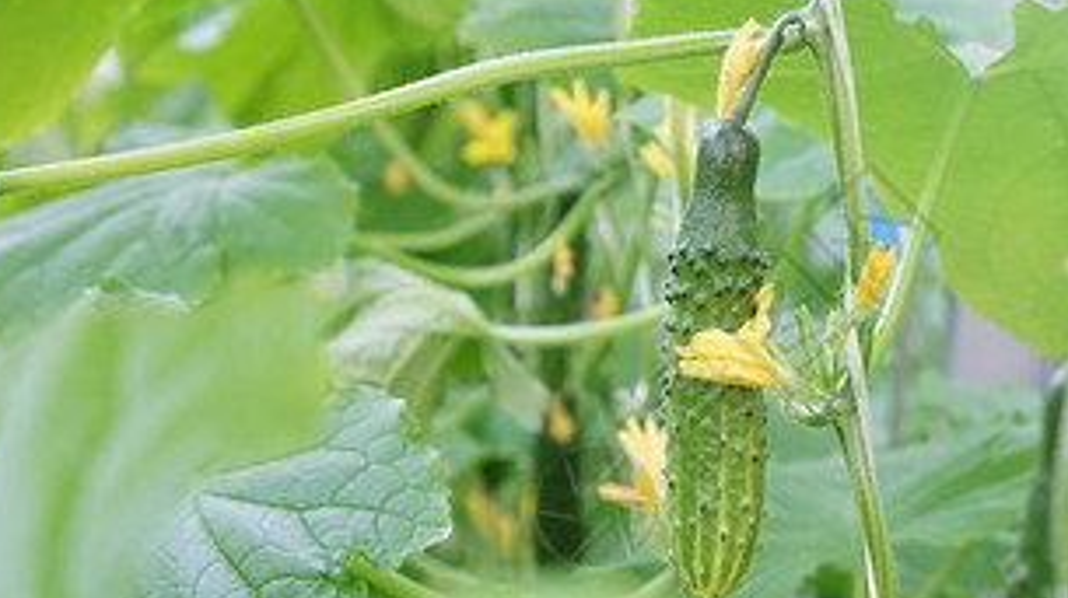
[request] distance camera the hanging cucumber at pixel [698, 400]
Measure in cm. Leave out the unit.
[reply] 53.3
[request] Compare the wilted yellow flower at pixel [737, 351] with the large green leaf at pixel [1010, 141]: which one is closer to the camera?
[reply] wilted yellow flower
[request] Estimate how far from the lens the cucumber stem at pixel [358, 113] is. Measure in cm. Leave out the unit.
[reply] 56.8
